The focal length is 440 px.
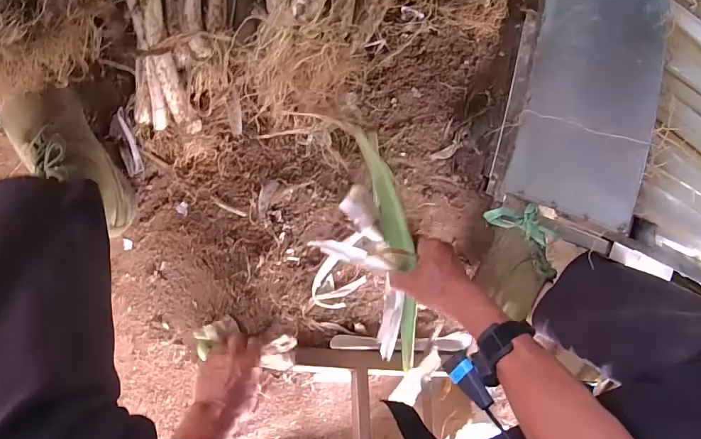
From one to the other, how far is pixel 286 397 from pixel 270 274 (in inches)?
8.66

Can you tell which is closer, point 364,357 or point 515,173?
point 515,173

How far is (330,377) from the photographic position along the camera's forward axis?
65.4cm

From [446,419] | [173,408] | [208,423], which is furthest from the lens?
[446,419]

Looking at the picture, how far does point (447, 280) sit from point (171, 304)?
0.362 m

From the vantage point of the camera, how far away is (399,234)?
1.691 feet

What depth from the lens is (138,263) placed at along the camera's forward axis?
0.521 m

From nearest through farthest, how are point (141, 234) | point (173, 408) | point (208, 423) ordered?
1. point (208, 423)
2. point (141, 234)
3. point (173, 408)

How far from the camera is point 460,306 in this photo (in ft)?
1.493

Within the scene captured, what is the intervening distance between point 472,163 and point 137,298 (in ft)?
1.684

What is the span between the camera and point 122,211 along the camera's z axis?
0.458 metres

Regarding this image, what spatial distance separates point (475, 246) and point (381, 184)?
9.52 inches

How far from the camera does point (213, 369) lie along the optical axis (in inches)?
19.67

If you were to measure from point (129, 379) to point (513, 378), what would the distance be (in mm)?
524

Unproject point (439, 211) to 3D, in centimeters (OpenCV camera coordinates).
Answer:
(12.9, -1.3, 63.1)

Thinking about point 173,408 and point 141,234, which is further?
point 173,408

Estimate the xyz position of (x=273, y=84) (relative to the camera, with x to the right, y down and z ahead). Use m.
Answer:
(-0.075, -0.140, 0.429)

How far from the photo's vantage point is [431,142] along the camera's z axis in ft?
1.989

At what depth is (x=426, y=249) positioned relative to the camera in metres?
0.514

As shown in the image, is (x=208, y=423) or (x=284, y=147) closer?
(x=208, y=423)

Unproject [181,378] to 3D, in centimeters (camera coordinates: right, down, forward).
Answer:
(-24.7, 22.8, 57.4)

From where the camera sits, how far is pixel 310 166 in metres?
0.552

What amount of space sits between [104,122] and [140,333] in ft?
0.953
